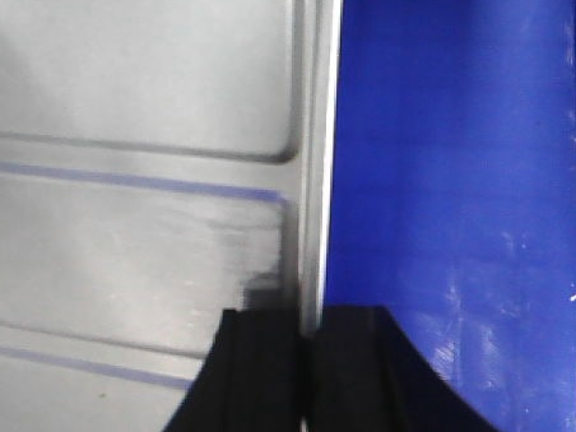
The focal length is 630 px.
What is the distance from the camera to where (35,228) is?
0.145m

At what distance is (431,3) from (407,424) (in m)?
0.312

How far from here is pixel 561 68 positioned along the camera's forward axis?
332 millimetres

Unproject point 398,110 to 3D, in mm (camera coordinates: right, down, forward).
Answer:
(60, -57, 338)

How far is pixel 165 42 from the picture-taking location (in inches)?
5.16

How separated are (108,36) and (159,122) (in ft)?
0.073

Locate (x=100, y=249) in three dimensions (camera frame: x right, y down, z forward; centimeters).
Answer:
(-4.2, 0.7, 14.1)

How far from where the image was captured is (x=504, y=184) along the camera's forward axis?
32.2cm

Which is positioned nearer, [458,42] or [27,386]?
[27,386]

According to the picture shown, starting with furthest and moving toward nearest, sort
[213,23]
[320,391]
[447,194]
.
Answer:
[447,194], [213,23], [320,391]

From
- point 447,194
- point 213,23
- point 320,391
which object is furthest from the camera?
point 447,194

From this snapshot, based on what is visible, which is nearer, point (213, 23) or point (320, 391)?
point (320, 391)

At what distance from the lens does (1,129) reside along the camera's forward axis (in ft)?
0.468

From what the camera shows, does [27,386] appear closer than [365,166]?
Yes

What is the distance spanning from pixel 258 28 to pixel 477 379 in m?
0.233

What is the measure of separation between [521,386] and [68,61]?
0.252 metres

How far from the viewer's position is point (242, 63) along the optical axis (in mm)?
127

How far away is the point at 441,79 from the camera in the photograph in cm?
34.0

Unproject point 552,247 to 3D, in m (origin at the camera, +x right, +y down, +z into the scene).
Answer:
(0.129, 0.015, 0.310)

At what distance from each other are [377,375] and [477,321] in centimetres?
23.1

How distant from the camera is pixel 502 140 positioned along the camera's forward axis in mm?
327

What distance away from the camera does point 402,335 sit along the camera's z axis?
0.336 feet

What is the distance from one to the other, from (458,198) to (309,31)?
22.3 cm
